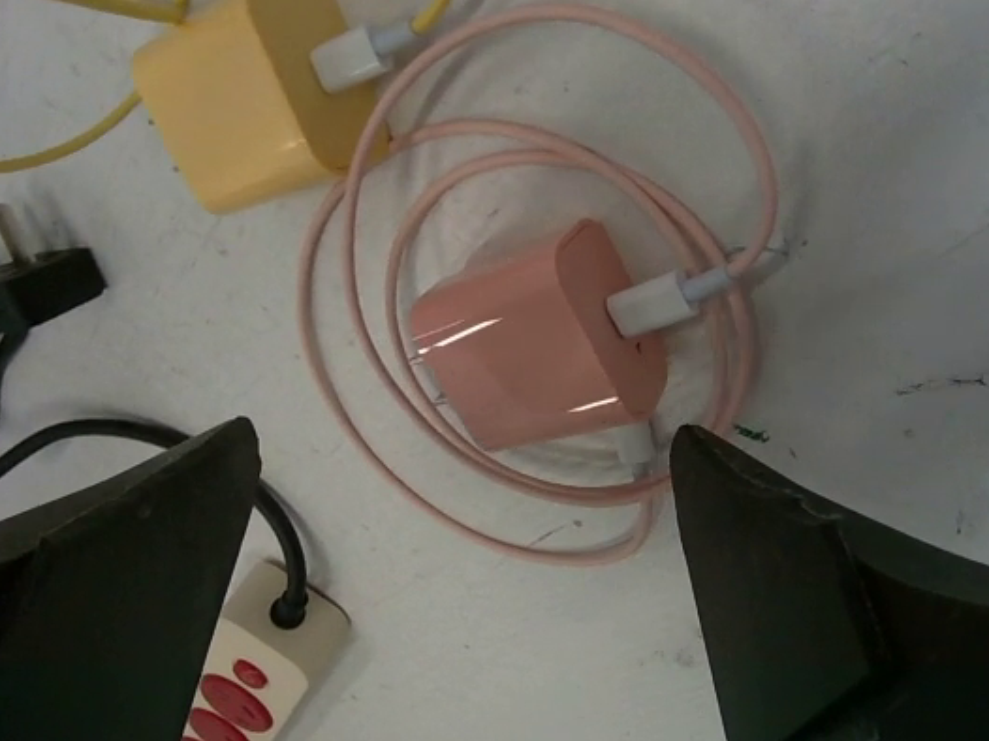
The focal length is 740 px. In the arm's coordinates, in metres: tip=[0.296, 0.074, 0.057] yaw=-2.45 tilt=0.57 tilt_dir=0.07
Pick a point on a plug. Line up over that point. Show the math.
Plug: at (29, 292)
Going straight down, the gripper lands at: (492, 411)
Gap right in the image ≈ -0.166 m
Gap up in the image ≈ -0.012 m (as if seen from straight overhead; perspective puts the point's pixel above the landing spot)
Image right, in the arm's axes = (cos(yaw), sin(yaw)) = (cos(-2.45), sin(-2.45)) = (-0.770, -0.638)
Image up, in the arm's axes = (-sin(yaw), cos(yaw)) = (0.638, -0.770)
Move = gap right × image right + gap up × image up = -0.166 × (-0.770, -0.638) + (-0.012) × (0.638, -0.770) = (0.120, 0.115) m
Goal = tip + move = (0.296, 0.074) + (0.120, 0.115) = (0.416, 0.189) m
Distance to move = √(0.120² + 0.115²) = 0.166 m
Lined up before moving (within 0.02 m)? 0.166 ≥ 0.02, so no
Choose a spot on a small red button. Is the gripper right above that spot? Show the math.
Small red button: at (241, 708)
Going straight down, the gripper lands at: (492, 411)
Gap right in the image ≈ -0.120 m
Gap up in the image ≈ -0.200 m
Image right, in the arm's axes = (cos(yaw), sin(yaw)) = (cos(-2.45), sin(-2.45)) = (-0.770, -0.638)
Image up, in the arm's axes = (-sin(yaw), cos(yaw)) = (0.638, -0.770)
Move = gap right × image right + gap up × image up = -0.120 × (-0.770, -0.638) + (-0.200) × (0.638, -0.770) = (-0.035, 0.231) m
Goal = tip + move = (0.296, 0.074) + (-0.035, 0.231) = (0.261, 0.305) m
Distance to move = √((-0.035)² + 0.231²) = 0.234 m
Lined up (within 0.02 m)? 0.234 ≥ 0.02, so no
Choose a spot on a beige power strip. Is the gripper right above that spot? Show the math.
Beige power strip: at (262, 668)
Going straight down, the gripper lands at: (492, 411)
Gap right in the image ≈ -0.103 m
Gap up in the image ≈ -0.164 m
Image right, in the arm's axes = (cos(yaw), sin(yaw)) = (cos(-2.45), sin(-2.45)) = (-0.770, -0.638)
Image up, in the arm's axes = (-sin(yaw), cos(yaw)) = (0.638, -0.770)
Move = gap right × image right + gap up × image up = -0.103 × (-0.770, -0.638) + (-0.164) × (0.638, -0.770) = (-0.025, 0.192) m
Goal = tip + move = (0.296, 0.074) + (-0.025, 0.192) = (0.271, 0.266) m
Distance to move = √((-0.025)² + 0.192²) = 0.194 m
Lined up (within 0.02 m)? 0.194 ≥ 0.02, so no
